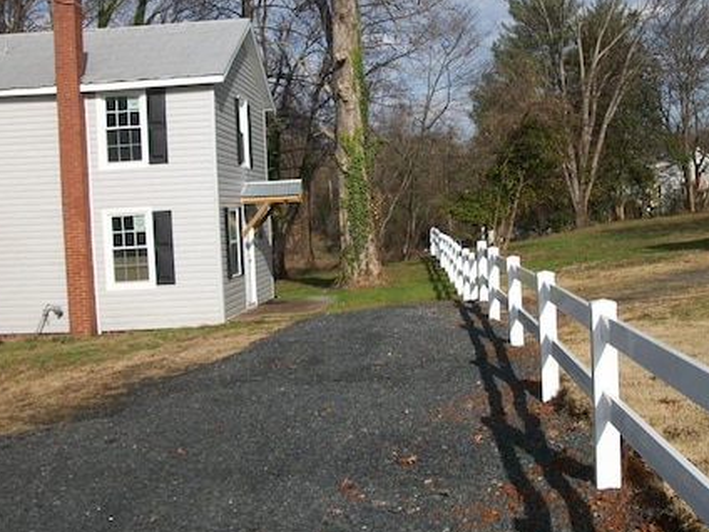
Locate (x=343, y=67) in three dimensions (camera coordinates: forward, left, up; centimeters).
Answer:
(2190, 28, 527)

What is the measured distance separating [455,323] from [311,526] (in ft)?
23.7

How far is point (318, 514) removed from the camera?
474 cm

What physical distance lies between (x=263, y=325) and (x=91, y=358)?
11.9 ft

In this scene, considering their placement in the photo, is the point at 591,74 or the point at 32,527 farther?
the point at 591,74

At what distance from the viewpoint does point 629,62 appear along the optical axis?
144 ft

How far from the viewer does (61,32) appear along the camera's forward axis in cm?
1818

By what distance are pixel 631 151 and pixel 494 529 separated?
4626 cm

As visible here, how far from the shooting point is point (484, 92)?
44423 mm

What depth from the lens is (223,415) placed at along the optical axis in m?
7.50

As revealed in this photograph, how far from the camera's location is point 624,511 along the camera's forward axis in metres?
4.29

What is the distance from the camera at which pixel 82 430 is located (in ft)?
25.2

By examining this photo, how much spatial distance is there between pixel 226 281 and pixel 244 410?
1129cm

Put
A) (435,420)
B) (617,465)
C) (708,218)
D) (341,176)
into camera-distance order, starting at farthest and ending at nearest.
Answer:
(708,218) > (341,176) > (435,420) > (617,465)

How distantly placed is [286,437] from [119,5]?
33.0m

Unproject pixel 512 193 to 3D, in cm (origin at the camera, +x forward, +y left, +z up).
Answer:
(3357, -652, 300)

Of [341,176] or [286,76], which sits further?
[286,76]

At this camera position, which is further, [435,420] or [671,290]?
[671,290]

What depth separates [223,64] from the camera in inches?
717

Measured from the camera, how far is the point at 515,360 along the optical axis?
27.8ft

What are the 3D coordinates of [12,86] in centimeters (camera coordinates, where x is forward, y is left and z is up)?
(1853, 750, 396)

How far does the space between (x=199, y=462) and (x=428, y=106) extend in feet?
135

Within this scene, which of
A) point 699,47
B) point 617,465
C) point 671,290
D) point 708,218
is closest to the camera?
point 617,465
